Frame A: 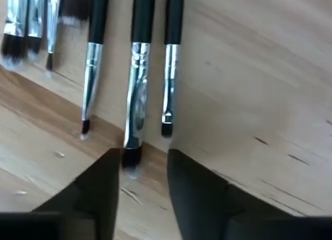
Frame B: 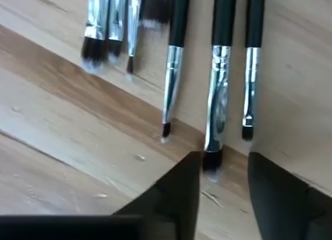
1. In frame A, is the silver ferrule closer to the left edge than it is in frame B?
yes
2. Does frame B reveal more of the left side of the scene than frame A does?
yes
